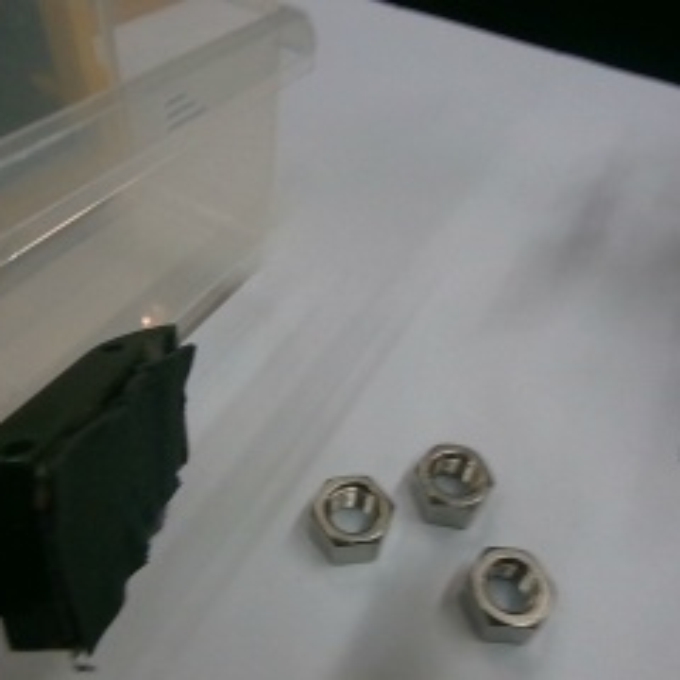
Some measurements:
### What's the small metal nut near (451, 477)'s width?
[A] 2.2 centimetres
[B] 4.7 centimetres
[A]

